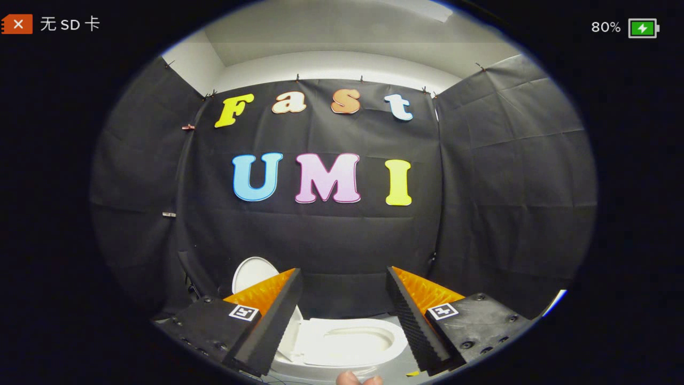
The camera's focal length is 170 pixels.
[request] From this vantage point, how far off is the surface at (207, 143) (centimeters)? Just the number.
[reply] 89.2
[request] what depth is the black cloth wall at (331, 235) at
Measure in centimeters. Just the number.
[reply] 96.5
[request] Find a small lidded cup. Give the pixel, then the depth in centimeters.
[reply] small lidded cup not found
